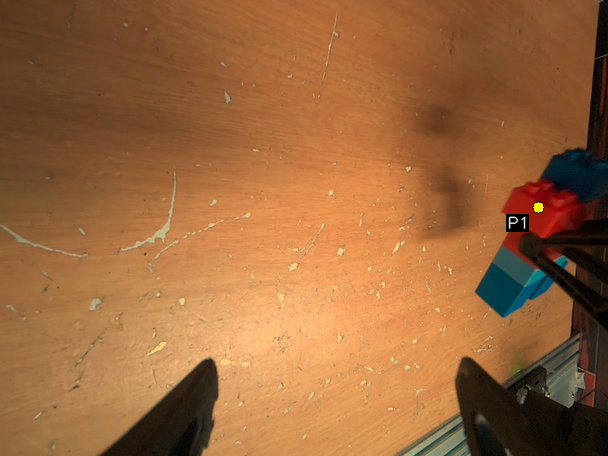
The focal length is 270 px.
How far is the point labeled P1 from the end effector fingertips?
The point labeled P1 is 186 millimeters away.

